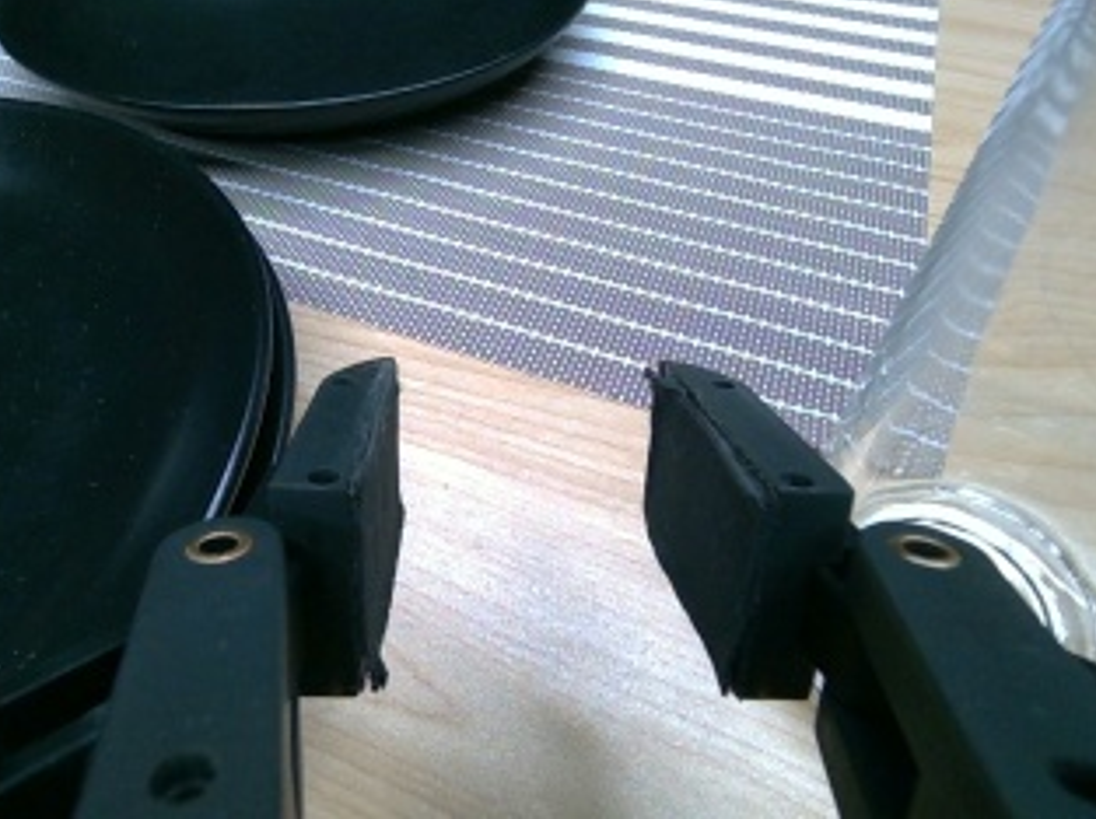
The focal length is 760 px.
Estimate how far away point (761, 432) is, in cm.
8.1
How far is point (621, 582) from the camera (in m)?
0.146
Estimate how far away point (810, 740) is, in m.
0.127
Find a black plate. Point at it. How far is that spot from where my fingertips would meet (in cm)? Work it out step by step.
Where the fingertips would meet: at (523, 443), depth ~ 11.2 cm
Black plate: at (236, 57), depth ~ 26.9 cm
Ahead = object depth - fingertip depth = 26.9 - 11.2 = 15.7 cm
Right of the fingertips ~ -8.9 cm
Down from the fingertips ~ -12.8 cm
Total distance = sqrt(ahead**2 + right**2 + down**2) = sqrt(15.7**2 + (-8.9)**2 + (-12.8)**2) = 22.1 cm
